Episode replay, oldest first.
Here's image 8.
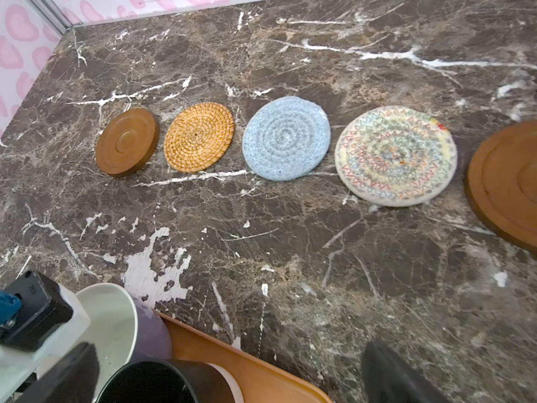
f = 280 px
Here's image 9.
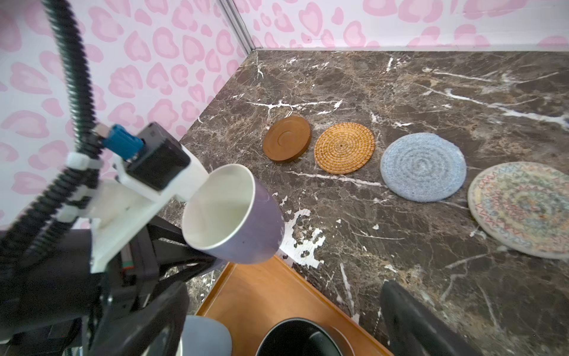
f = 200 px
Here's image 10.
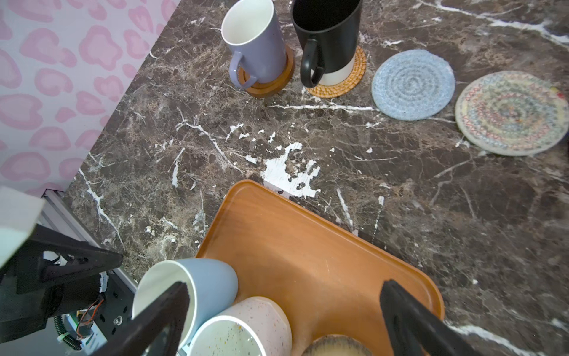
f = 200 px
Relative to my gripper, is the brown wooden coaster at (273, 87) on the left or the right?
left

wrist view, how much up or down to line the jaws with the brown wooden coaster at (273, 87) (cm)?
up: 6.1 centimeters

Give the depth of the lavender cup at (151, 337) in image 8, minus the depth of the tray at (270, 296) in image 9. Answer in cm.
-5.1 centimeters

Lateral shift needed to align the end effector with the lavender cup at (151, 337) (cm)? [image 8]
left: 6.3 centimeters

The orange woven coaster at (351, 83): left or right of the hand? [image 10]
right

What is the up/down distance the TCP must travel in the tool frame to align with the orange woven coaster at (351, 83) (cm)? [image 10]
up: 7.0 centimeters

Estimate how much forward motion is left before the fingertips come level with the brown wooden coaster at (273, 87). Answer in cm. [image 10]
about 32.3 centimeters

